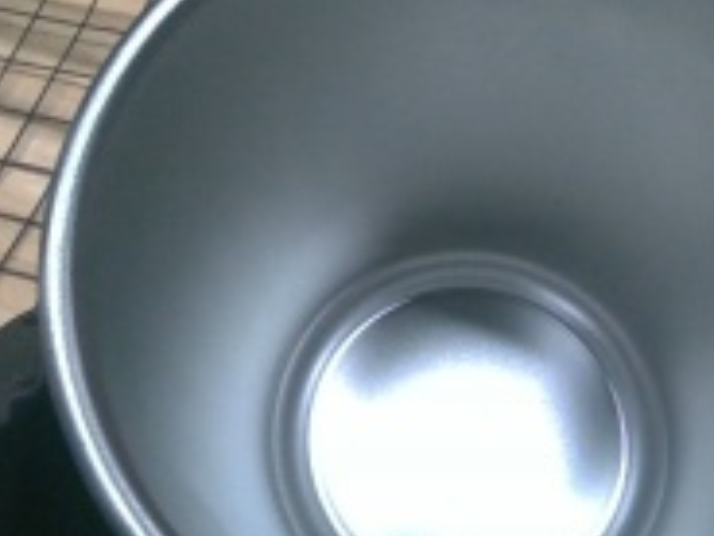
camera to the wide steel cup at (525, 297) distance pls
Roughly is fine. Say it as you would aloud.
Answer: Thirteen centimetres
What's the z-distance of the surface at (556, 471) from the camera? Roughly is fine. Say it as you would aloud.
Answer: Twelve centimetres
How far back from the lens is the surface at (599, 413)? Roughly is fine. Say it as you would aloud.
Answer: Twelve centimetres
